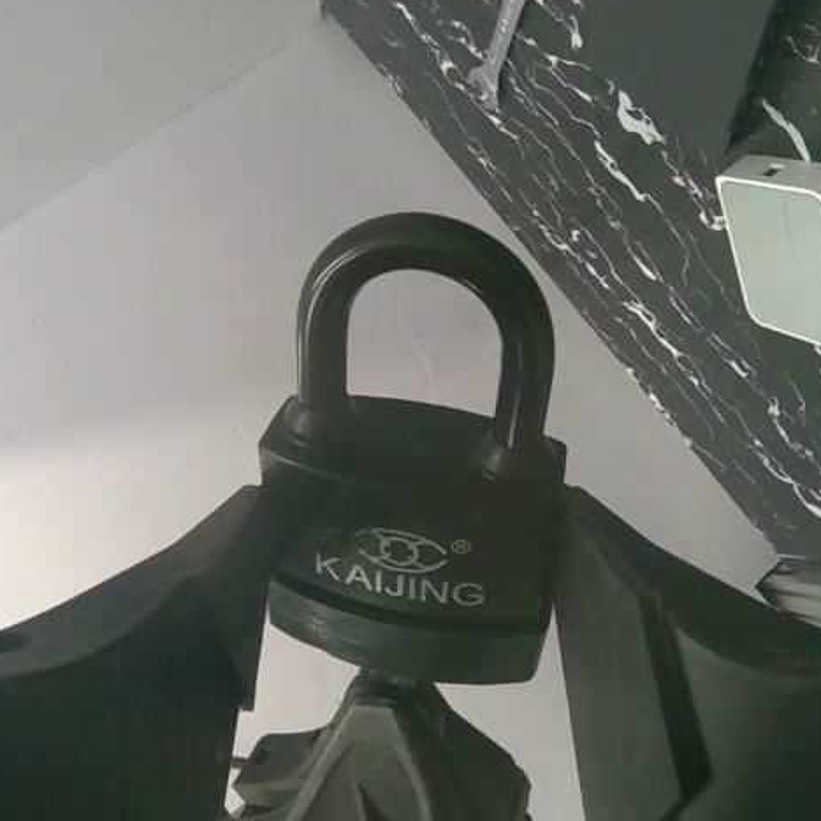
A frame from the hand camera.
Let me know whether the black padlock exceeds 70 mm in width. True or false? false
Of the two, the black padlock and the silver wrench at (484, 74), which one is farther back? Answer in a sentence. It's the silver wrench.
